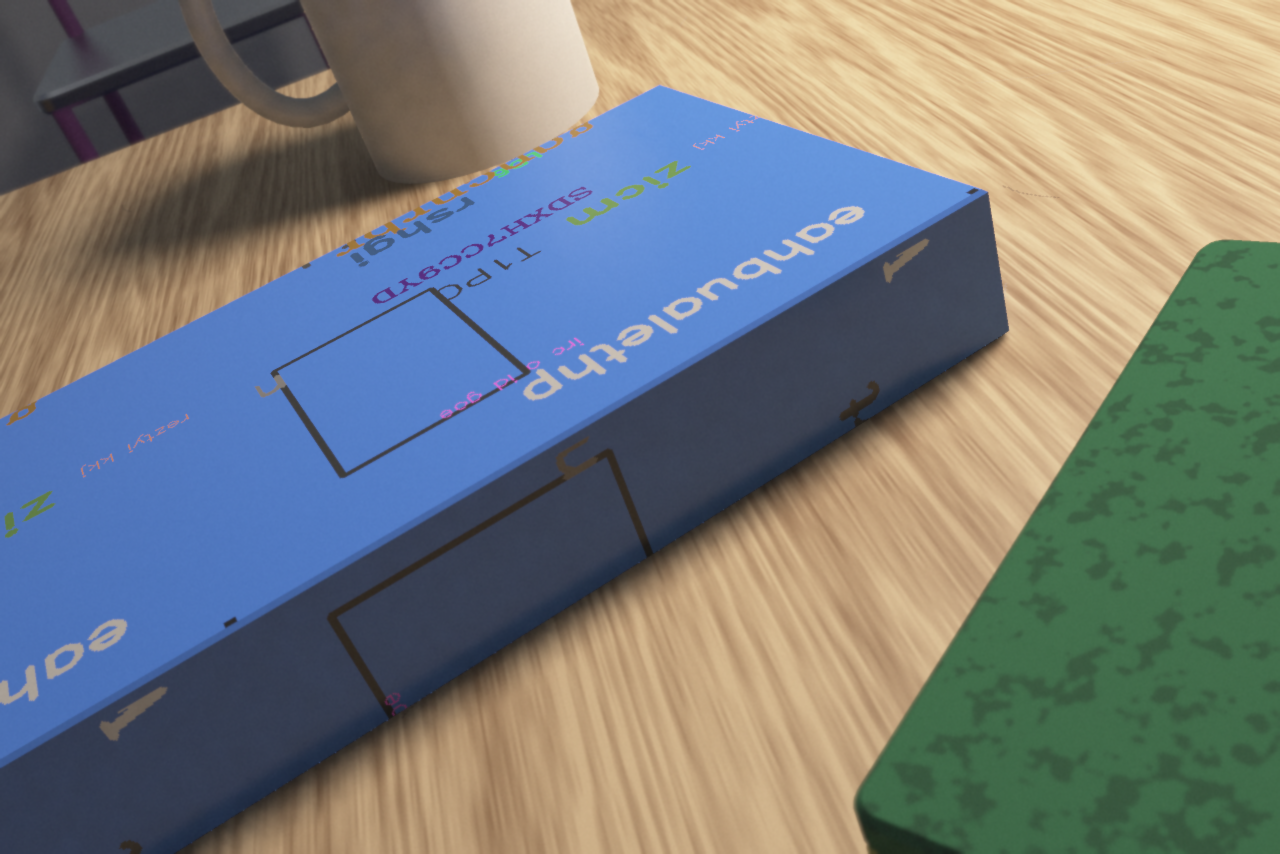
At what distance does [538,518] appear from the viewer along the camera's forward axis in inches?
7.92

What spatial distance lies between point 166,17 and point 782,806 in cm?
201.0

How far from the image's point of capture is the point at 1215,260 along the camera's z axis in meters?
0.177

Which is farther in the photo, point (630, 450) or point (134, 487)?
point (134, 487)

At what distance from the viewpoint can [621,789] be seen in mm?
177

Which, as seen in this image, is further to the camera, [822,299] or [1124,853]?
[822,299]

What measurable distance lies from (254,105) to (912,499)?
0.956ft

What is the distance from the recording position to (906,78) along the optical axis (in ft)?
1.165

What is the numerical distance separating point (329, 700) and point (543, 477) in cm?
5.0

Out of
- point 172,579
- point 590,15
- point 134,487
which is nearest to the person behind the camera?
point 172,579

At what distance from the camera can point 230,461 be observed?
224 millimetres

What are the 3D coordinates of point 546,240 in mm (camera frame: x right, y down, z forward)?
(-20, -40, 260)

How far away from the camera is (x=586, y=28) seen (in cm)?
49.5

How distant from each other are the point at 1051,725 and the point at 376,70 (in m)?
0.323

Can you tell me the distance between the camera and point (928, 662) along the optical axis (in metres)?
0.179

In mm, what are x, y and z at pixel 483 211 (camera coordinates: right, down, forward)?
(-37, -50, 284)

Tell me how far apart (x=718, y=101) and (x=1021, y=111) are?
0.342 ft

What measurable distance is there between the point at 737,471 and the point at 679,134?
10.3 cm

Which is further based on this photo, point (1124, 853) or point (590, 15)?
point (590, 15)

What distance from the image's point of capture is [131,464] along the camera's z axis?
235 millimetres

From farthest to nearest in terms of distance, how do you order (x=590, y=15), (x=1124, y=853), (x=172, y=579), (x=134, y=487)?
(x=590, y=15) > (x=134, y=487) > (x=172, y=579) > (x=1124, y=853)

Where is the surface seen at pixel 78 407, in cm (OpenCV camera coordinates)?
(-12.2, -0.4, 26.4)

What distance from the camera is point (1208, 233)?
0.246 metres
